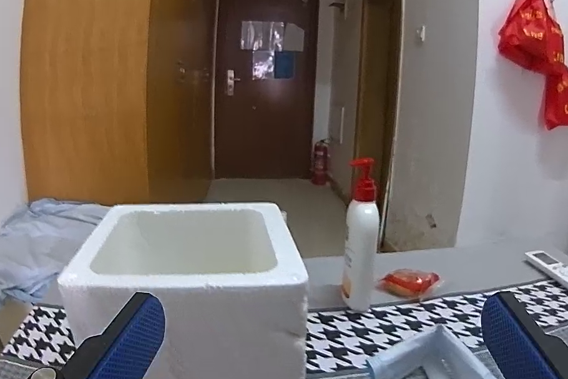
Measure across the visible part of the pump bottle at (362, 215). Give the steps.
Real size ≈ 20.1 cm
Endpoints: (356, 311), (367, 157)
Size in pixels = √((367 − 356)² + (311 − 157)²) = 154 px
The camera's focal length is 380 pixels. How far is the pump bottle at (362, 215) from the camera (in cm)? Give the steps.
Depth = focal length × real size / size in pixels = 380 × 20.1 / 154 = 49.6 cm
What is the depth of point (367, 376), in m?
0.368
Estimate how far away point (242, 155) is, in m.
3.955
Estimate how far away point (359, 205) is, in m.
0.473
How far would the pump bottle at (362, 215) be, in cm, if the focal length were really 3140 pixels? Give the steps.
Depth = focal length × real size / size in pixels = 3140 × 20.1 / 154 = 409.8 cm
